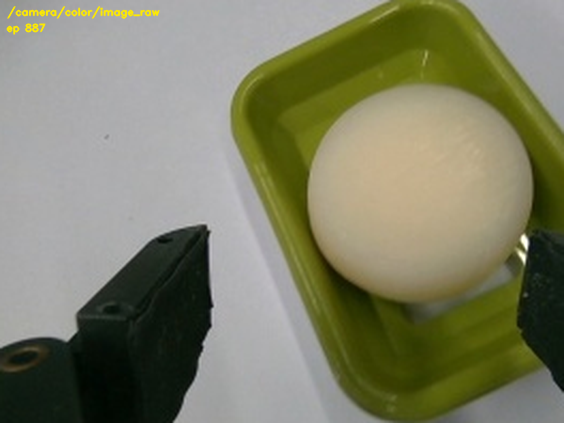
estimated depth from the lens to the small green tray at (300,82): 17.4 cm.
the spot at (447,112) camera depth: 13.4 cm.
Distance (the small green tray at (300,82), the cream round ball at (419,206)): 7.4 cm.
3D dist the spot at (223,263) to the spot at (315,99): 7.4 cm.
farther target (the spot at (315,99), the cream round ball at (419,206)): The spot at (315,99).
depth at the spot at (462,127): 13.1 cm.
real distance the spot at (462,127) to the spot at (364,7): 10.6 cm.
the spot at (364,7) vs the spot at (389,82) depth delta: 3.0 cm.
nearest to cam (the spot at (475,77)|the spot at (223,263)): The spot at (475,77).
